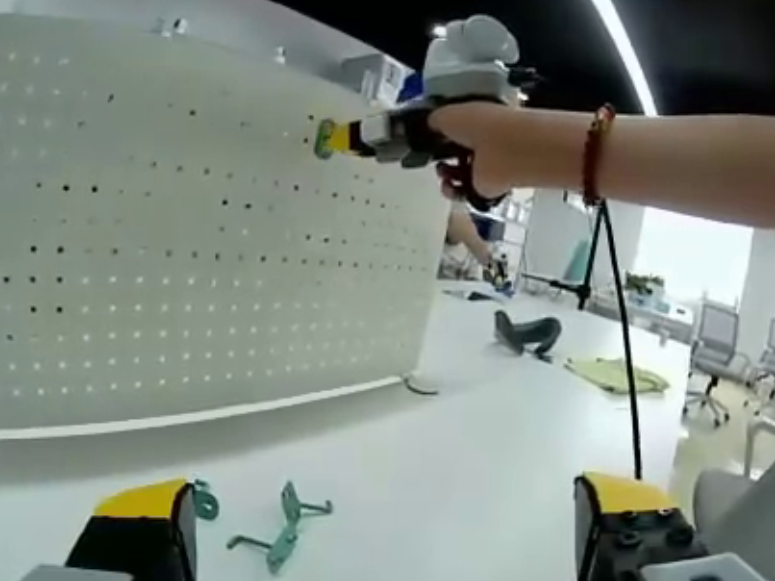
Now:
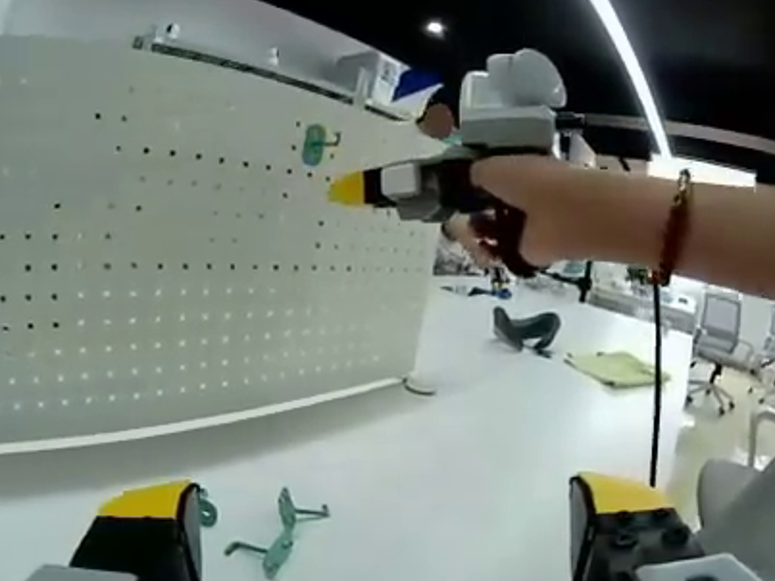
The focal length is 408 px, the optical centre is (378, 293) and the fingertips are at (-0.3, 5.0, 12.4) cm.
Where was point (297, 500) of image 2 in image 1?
[301, 494]
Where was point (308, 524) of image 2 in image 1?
[312, 519]
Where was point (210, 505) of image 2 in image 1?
[212, 497]
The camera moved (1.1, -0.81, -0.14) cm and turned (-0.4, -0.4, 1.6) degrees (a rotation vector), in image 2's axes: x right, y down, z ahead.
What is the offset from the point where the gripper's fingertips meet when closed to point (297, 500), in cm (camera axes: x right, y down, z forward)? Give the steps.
Same point in image 1: (301, 494)
Lens distortion: too large to triangulate
Depth by eye ≈ 32.2 cm
Right of the camera ≈ -7.1 cm
Down from the camera ≈ 18.2 cm
From the fingertips = (right, down, depth) - fingertips = (-7.1, 18.2, 32.2) - (-0.3, 5.0, 12.4) = (-6.8, 13.2, 19.8) cm
Would the fingertips close on that exact spot? no
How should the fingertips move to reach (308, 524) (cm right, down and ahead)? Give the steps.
Same point in image 1: (312, 519)
Lens distortion: too large to triangulate
Depth by eye ≈ 29.5 cm
Right of the camera ≈ -5.7 cm
Down from the camera ≈ 19.0 cm
From the fingertips = (right, down, depth) - fingertips = (-5.7, 19.0, 29.5) - (-0.3, 5.0, 12.4) = (-5.4, 14.0, 17.1) cm
Would the fingertips close on that exact spot? no
